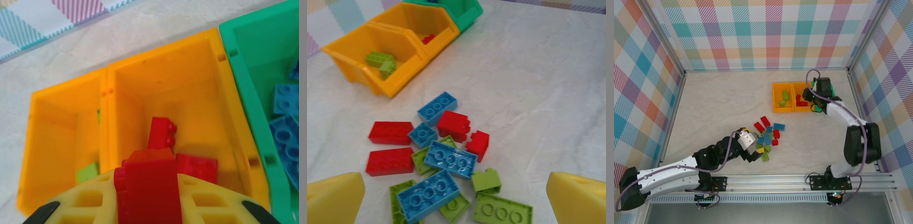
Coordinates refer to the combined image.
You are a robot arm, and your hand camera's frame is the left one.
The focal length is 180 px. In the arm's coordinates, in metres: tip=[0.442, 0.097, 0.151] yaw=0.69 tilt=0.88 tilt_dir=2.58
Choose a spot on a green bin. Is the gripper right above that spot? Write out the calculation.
Green bin: at (261, 47)
Where the gripper would land: (191, 182)
Gap right in the image ≈ 0.090 m
Gap up in the image ≈ 0.127 m
Image right, in the arm's axes = (cos(yaw), sin(yaw)) = (cos(0.69), sin(0.69)) = (0.771, 0.637)
Image up, in the arm's axes = (-sin(yaw), cos(yaw)) = (-0.637, 0.771)
Move = gap right * image right + gap up * image up = 0.090 * (0.771, 0.637) + 0.127 * (-0.637, 0.771) = (-0.012, 0.155) m
Goal = tip + move = (0.442, 0.097) + (-0.012, 0.155) = (0.430, 0.252) m
Distance to move = sqrt((-0.012)^2 + 0.155^2) = 0.155 m
Lined up (within 0.02 m)? 0.155 >= 0.02, so no
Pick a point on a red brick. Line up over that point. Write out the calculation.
Red brick: at (149, 180)
Where the gripper would land: (191, 182)
Gap right in the image ≈ 0.013 m, after correcting for the viewing angle (in raw pixels, the point is left of the landing spot)
Gap up in the image ≈ 0.001 m
Image right, in the arm's axes = (cos(yaw), sin(yaw)) = (cos(0.69), sin(0.69)) = (0.771, 0.637)
Image up, in the arm's axes = (-sin(yaw), cos(yaw)) = (-0.637, 0.771)
Move = gap right * image right + gap up * image up = 0.013 * (0.771, 0.637) + 0.001 * (-0.637, 0.771) = (0.009, 0.009) m
Goal = tip + move = (0.442, 0.097) + (0.009, 0.009) = (0.451, 0.106) m
Distance to move = sqrt(0.009^2 + 0.009^2) = 0.013 m
Lined up to begin with (within 0.02 m)? 0.013 < 0.02, so yes
